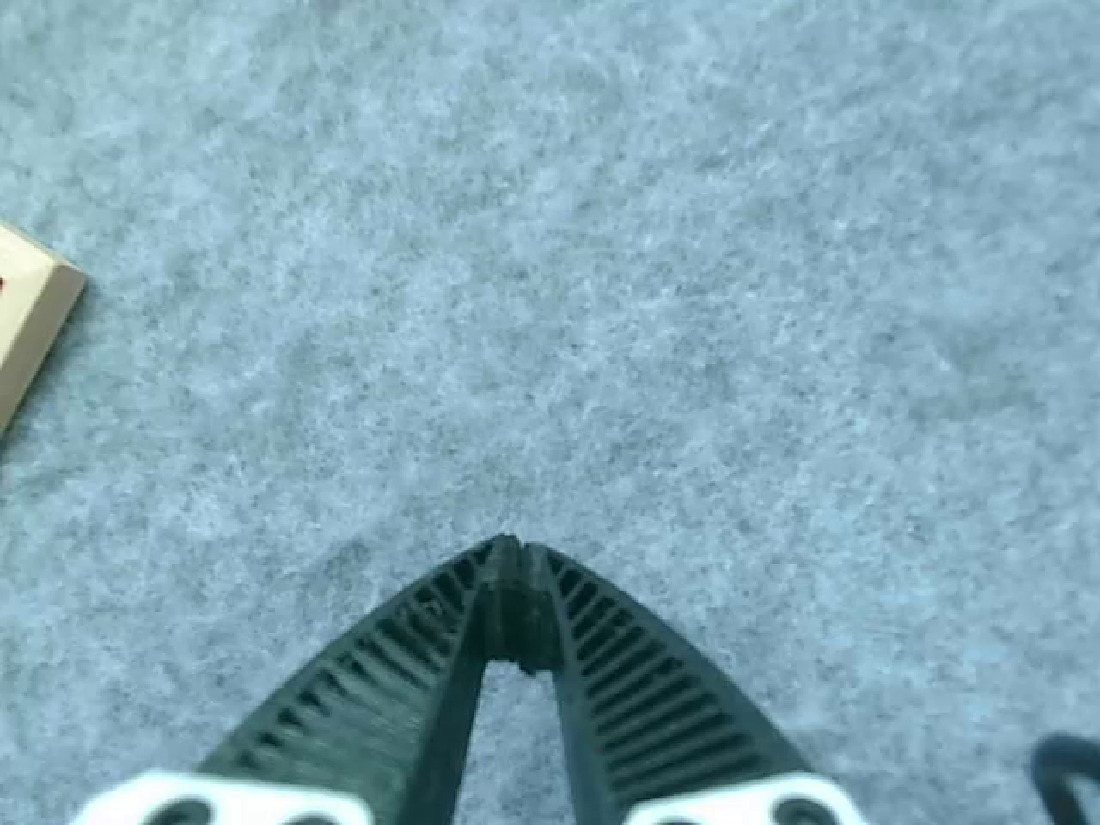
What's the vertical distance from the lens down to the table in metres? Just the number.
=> 0.135
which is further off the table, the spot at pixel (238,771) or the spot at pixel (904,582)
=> spot at pixel (238,771)
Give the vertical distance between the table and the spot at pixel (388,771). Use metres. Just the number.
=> 0.057
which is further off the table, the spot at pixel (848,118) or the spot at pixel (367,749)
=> spot at pixel (367,749)
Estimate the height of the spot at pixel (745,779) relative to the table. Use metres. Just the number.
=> 0.050
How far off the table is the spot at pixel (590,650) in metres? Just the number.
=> 0.032
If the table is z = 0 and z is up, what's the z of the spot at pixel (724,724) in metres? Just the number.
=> 0.042
